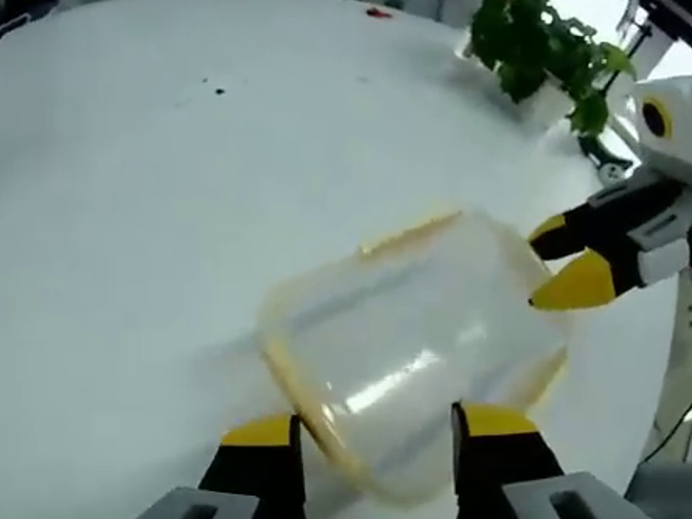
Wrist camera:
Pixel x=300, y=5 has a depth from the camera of 24.4 in.
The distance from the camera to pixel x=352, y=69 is 17.5 in.
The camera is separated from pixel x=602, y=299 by 5.3 in.
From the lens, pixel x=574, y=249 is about 7.5 in away.
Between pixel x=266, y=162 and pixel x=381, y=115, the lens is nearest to pixel x=266, y=162.
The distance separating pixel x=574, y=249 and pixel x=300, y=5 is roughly 31.3 in.
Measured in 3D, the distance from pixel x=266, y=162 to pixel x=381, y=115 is 7.2 in.
